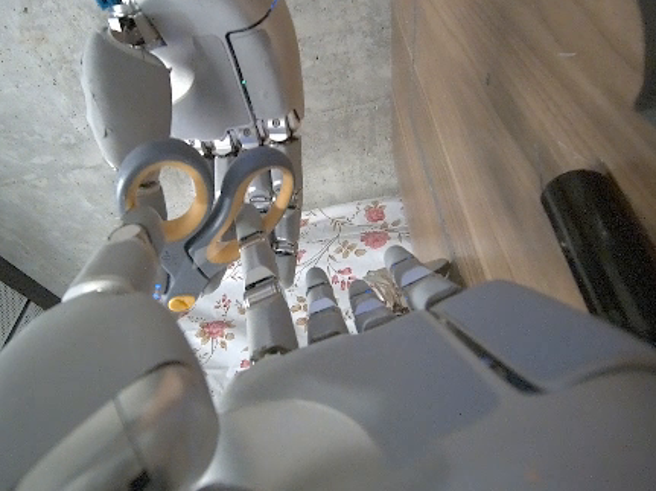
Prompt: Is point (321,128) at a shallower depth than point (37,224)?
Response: Yep.

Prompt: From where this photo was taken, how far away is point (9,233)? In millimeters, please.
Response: Around 1087 millimeters.

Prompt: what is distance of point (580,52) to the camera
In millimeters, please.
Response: Around 175 millimeters.

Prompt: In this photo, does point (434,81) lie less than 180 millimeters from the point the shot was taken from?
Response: Nope.

